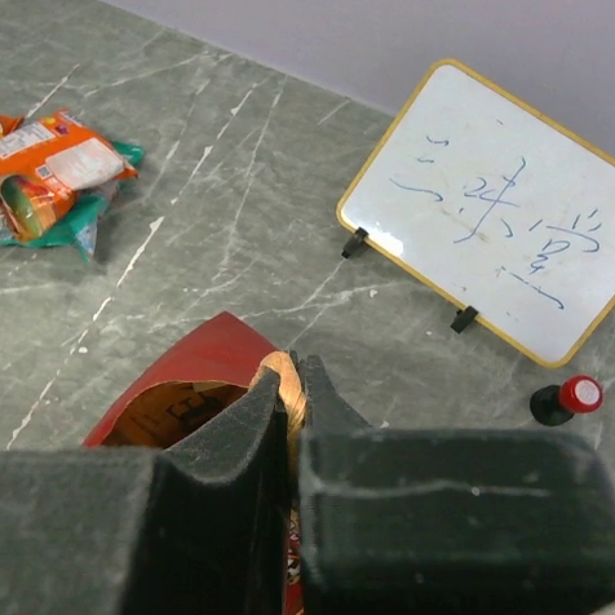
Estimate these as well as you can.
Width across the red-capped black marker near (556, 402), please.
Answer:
Close to 3.2 centimeters.
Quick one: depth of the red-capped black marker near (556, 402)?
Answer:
Somewhere near 51.0 centimeters.
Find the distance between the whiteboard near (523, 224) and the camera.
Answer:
The whiteboard near (523, 224) sits about 53.3 centimeters away.
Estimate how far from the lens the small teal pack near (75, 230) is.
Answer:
I'd say 53.1 centimeters.
